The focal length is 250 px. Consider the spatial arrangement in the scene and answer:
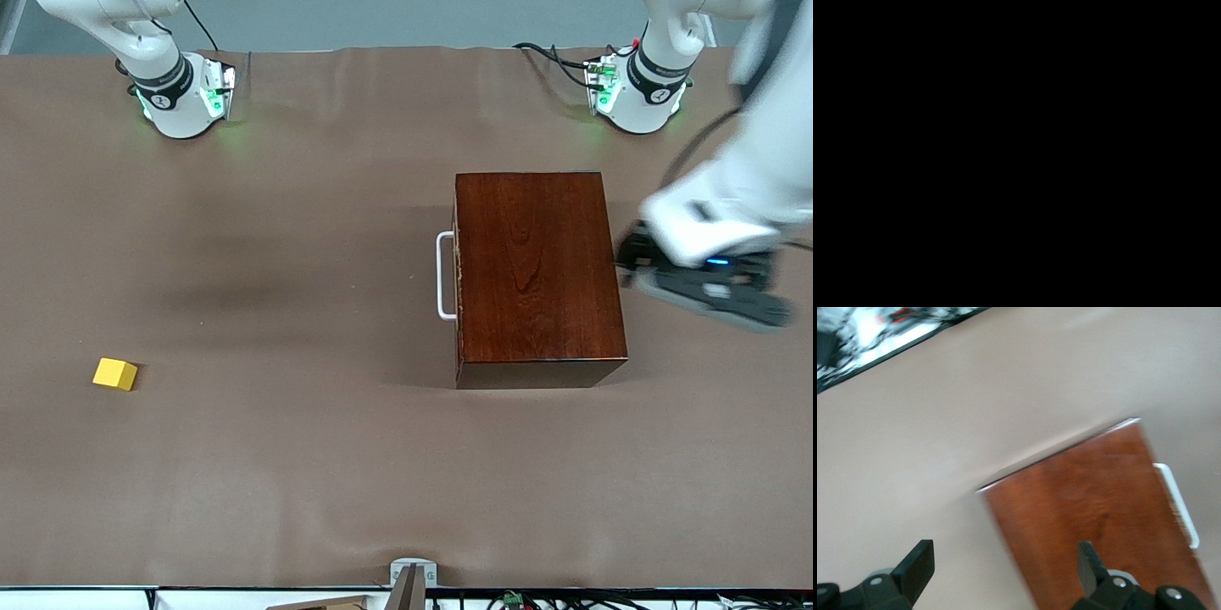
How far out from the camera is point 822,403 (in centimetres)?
58.9

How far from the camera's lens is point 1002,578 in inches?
23.85

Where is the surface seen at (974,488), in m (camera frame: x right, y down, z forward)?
(-0.112, 0.064, 0.590)

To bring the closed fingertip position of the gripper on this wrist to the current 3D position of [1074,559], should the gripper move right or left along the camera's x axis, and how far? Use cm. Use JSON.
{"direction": "right", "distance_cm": 9.3}

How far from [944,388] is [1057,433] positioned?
28.5 cm

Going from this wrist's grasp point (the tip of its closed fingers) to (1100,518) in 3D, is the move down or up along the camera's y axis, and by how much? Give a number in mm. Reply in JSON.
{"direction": "down", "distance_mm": 24}

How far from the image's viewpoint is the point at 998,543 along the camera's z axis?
599 millimetres

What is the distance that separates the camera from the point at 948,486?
59.3cm

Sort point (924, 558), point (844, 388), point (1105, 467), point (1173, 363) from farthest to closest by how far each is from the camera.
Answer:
point (844, 388)
point (1173, 363)
point (1105, 467)
point (924, 558)

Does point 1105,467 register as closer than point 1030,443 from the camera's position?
Yes

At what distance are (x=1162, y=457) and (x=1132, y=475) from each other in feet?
0.868

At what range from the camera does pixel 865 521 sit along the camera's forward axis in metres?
0.610

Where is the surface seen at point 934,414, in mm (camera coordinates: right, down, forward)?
(-206, -111, 579)

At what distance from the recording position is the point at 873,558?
61.6cm

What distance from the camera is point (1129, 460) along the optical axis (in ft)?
1.177

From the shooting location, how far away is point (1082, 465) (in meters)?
0.362

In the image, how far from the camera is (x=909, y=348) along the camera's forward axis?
0.568m

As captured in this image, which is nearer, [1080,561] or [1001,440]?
[1080,561]

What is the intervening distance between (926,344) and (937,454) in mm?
259

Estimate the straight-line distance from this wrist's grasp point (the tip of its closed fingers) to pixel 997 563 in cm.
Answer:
48.1

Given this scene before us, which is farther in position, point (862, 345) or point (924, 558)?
point (862, 345)

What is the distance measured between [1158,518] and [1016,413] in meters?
0.358

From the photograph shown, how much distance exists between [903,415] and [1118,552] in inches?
21.24

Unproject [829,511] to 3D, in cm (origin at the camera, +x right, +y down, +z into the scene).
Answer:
(-48.4, 12.8, 61.2)

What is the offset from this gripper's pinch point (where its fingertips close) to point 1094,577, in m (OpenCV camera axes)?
(0.045, -0.007, -0.049)

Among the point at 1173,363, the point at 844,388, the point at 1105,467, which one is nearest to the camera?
the point at 1105,467

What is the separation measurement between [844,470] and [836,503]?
0.287ft
